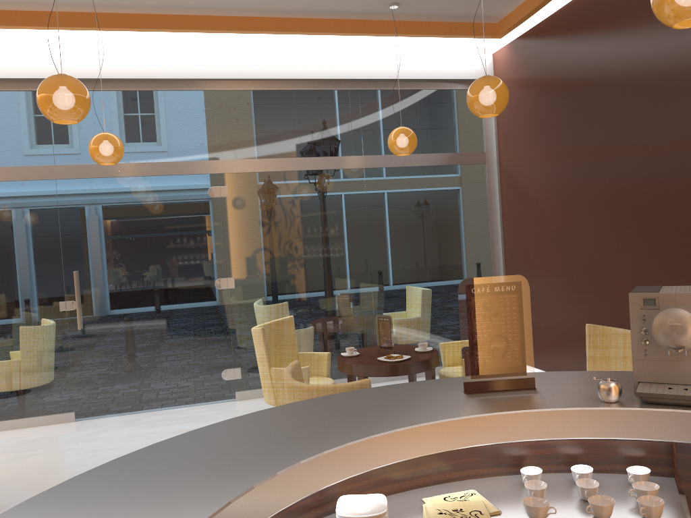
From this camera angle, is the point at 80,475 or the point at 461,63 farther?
the point at 461,63

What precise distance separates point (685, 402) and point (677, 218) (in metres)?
3.11

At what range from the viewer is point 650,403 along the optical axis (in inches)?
74.0

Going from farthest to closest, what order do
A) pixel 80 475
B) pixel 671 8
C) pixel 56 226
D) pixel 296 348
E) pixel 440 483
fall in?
pixel 56 226, pixel 296 348, pixel 671 8, pixel 440 483, pixel 80 475

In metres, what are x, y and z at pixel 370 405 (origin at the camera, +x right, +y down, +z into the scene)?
(0.09, 0.51, 2.08)

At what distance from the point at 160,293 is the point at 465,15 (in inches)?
173

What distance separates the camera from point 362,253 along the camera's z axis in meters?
6.91

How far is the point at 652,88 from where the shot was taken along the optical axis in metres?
4.65

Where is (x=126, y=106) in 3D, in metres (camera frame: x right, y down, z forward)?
(-2.29, -1.59, 6.26)

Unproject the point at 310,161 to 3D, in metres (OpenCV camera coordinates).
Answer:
(-0.40, -1.10, 6.74)

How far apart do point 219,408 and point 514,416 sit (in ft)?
16.1

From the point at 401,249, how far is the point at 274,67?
98.3 inches

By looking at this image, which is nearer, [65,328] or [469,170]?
[65,328]

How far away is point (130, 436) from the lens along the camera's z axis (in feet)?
18.2

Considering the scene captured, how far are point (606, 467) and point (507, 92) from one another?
285cm

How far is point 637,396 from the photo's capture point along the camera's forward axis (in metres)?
1.88

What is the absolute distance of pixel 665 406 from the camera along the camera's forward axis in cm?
185

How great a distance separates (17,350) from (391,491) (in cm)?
532

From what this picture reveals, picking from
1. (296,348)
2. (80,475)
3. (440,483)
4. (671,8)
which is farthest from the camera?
(296,348)

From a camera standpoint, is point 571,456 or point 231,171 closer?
point 571,456

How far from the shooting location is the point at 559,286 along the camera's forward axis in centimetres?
620

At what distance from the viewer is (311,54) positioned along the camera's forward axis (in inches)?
262

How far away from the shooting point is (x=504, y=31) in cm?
657
